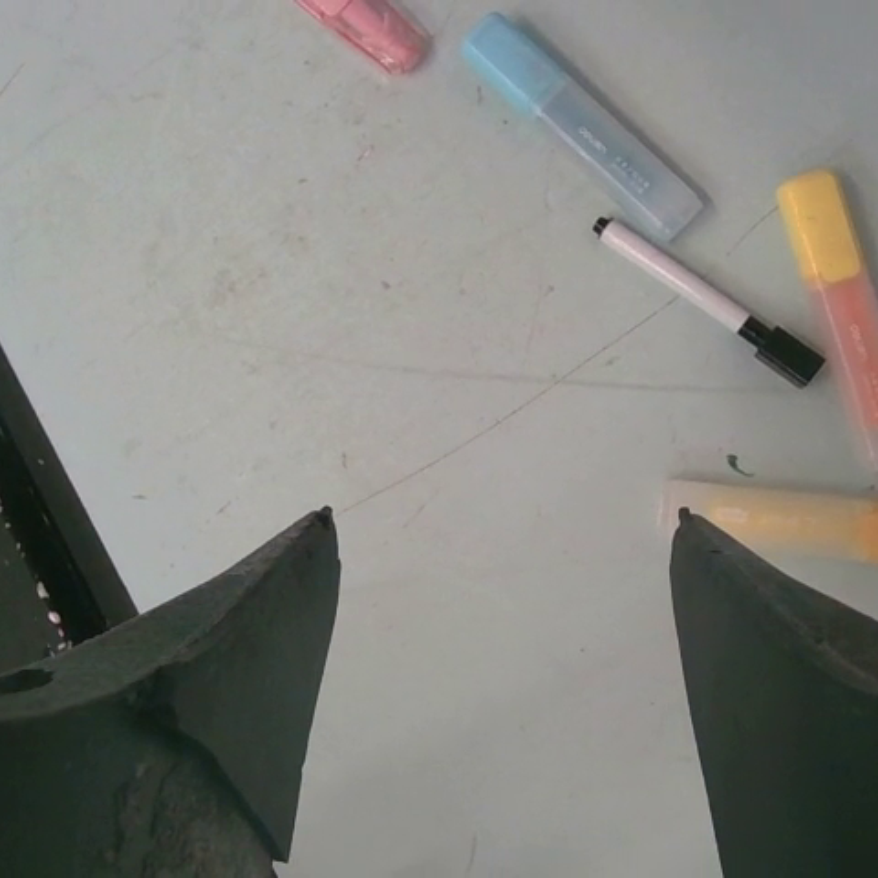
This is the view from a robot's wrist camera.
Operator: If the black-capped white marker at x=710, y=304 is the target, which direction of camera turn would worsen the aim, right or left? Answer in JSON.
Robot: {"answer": "left"}
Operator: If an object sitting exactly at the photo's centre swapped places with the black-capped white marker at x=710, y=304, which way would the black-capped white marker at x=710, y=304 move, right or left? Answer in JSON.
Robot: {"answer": "left"}
